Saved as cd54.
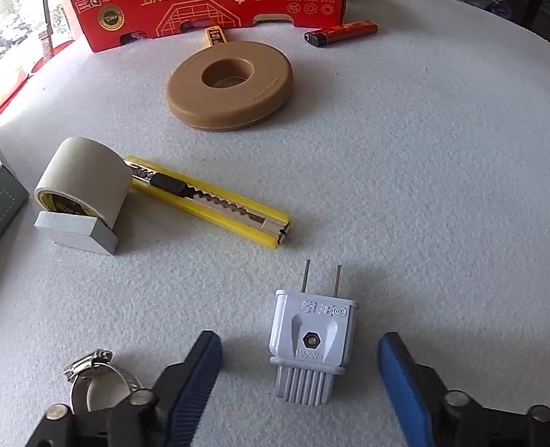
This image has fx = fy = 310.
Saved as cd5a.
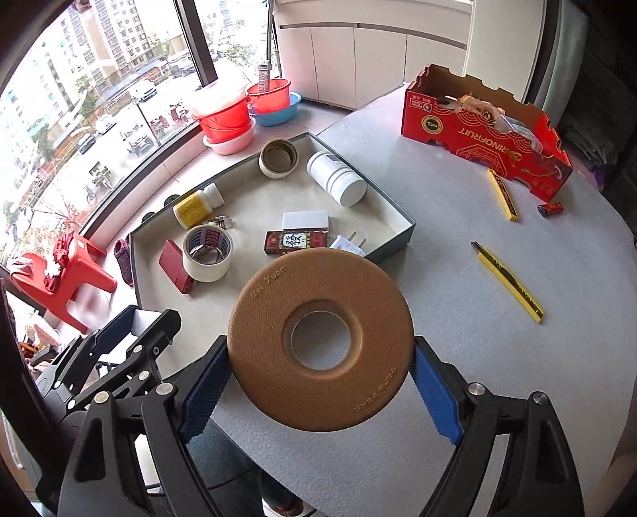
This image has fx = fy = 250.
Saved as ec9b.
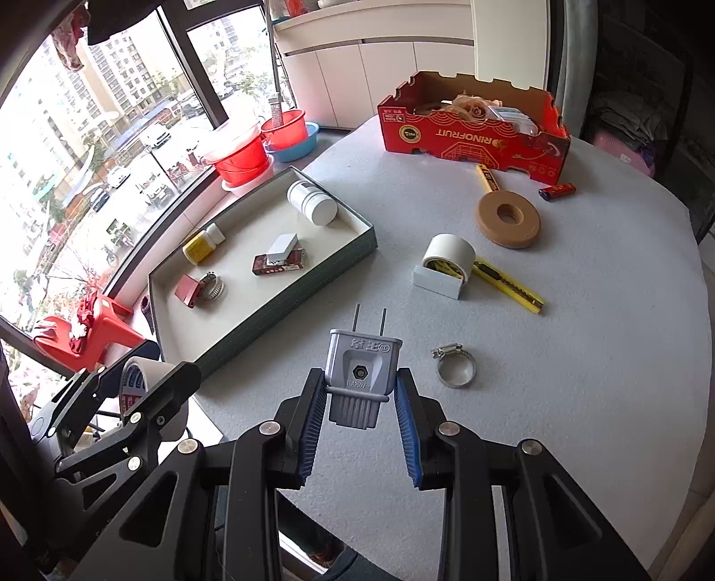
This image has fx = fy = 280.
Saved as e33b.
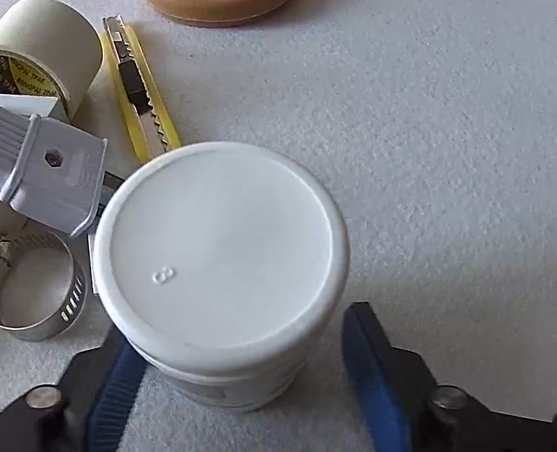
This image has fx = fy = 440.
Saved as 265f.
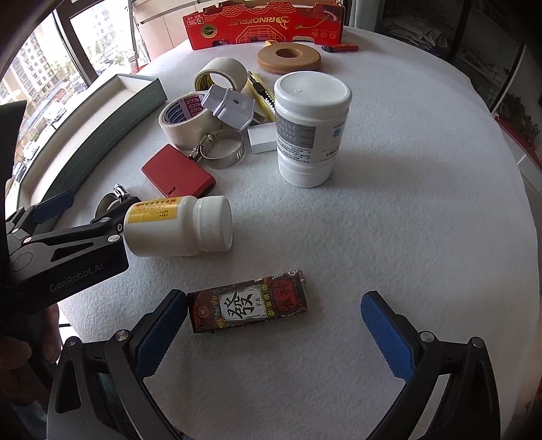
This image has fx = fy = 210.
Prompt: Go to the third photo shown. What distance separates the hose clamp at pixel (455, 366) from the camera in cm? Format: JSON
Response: {"result_cm": 23.5}

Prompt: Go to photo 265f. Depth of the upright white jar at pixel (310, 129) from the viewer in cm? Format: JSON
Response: {"result_cm": 9.0}

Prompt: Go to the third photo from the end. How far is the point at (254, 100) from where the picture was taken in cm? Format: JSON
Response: {"result_cm": 129.1}

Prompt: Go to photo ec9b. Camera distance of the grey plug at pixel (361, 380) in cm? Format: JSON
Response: {"result_cm": 11.6}

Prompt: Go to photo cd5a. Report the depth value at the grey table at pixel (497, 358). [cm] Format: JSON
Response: {"result_cm": 18.8}

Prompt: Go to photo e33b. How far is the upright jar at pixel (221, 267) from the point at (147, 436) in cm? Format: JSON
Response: {"result_cm": 7.6}

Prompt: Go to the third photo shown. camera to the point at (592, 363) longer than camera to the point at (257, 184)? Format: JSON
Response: {"result": false}

